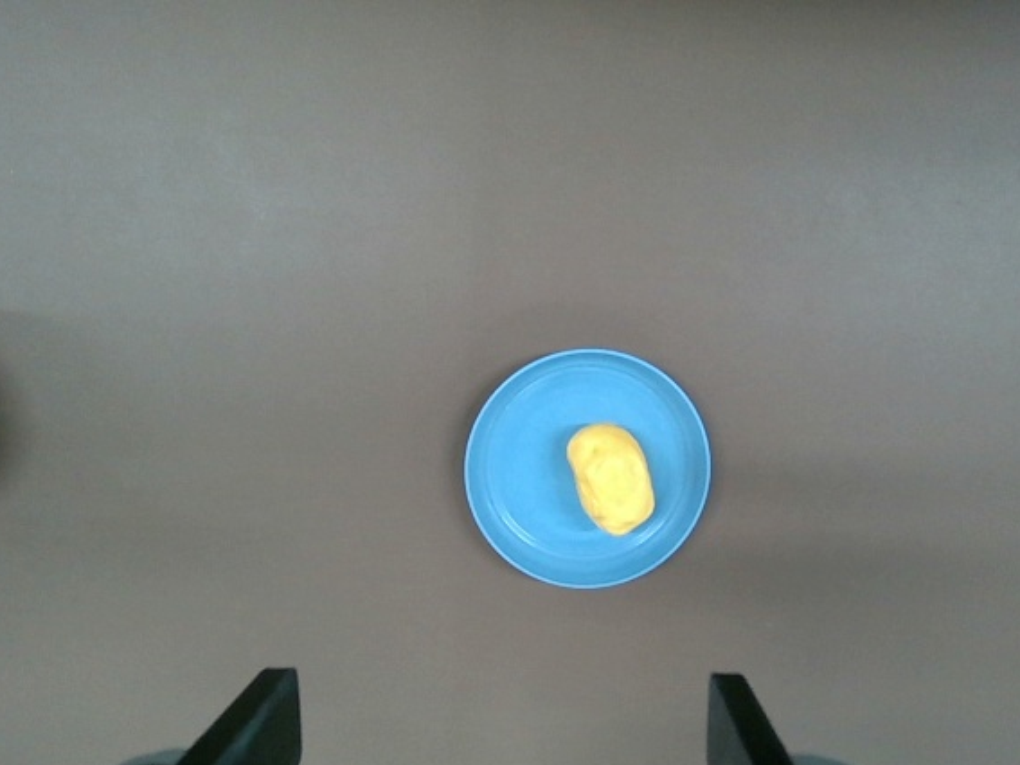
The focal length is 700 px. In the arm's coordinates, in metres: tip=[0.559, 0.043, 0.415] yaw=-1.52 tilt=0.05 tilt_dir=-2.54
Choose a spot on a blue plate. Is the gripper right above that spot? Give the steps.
Blue plate: at (529, 513)
Where the gripper would land: (524, 427)
Error right in the picture ~ 0.002 m
Error up in the picture ~ -0.072 m
Picture right, in the arm's axes = (cos(yaw), sin(yaw)) = (cos(-1.52), sin(-1.52)) = (0.051, -0.999)
Picture up, in the arm's axes = (-sin(yaw), cos(yaw)) = (0.999, 0.051)
Move = error right * picture right + error up * picture up = 0.002 * (0.051, -0.999) + (-0.072) * (0.999, 0.051) = (-0.072, -0.006) m
New position = tip + move = (0.559, 0.043) + (-0.072, -0.006) = (0.487, 0.037) m
Length of the move = sqrt((-0.072)**2 + (-0.006)**2) = 0.072 m
Lined up (within 0.02 m)? 0.072 >= 0.02, so no
